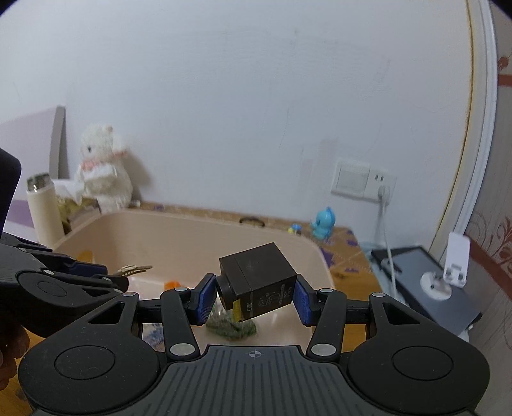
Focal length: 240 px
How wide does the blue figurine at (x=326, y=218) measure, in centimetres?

4.5 cm.

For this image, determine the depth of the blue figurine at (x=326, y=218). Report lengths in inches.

20.2 in.

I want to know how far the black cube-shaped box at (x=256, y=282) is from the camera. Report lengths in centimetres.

12.1 cm.

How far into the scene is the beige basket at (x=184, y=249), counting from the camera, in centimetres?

30.5 cm.

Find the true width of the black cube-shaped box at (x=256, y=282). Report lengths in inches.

1.6 in.

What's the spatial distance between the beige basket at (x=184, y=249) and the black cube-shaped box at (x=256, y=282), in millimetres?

206 mm.

